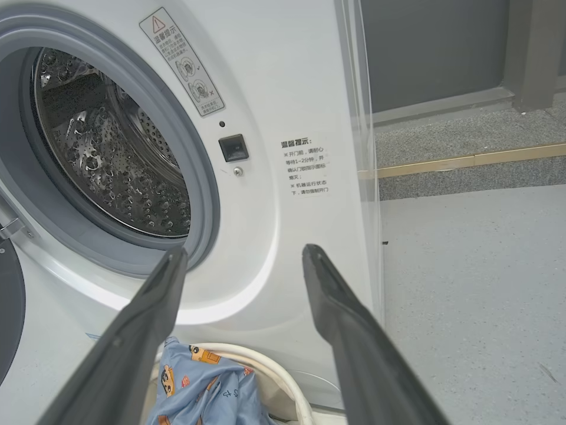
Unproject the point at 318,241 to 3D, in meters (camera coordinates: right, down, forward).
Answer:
(0.033, 0.028, 0.287)

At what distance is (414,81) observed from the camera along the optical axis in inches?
48.01

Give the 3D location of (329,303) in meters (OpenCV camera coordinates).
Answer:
(0.013, 0.026, 0.084)

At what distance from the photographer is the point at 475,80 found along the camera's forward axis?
1175 mm

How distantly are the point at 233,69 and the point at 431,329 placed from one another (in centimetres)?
63.7

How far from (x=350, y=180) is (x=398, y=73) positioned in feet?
3.805

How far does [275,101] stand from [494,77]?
4.174ft

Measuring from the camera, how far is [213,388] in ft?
1.239

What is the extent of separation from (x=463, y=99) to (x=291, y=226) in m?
1.206

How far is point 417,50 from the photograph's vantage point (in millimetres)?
1161

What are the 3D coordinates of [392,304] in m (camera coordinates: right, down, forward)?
(0.251, 0.213, 0.691)

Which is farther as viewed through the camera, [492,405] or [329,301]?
[492,405]

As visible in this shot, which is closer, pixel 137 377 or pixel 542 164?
pixel 137 377

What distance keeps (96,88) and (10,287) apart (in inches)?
18.75

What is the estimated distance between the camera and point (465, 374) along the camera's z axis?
1.770 feet

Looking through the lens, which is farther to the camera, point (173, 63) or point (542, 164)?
point (542, 164)

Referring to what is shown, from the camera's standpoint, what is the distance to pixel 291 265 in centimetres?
31.4

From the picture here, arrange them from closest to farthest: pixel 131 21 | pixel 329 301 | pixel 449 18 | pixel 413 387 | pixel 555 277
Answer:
pixel 413 387 < pixel 329 301 < pixel 131 21 < pixel 555 277 < pixel 449 18

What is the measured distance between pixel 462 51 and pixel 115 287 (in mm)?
1341

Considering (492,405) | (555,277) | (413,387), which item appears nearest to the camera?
(413,387)

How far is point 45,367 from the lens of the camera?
29.65 inches

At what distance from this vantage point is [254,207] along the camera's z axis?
305 mm

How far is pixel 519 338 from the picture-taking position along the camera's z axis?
1.894 ft
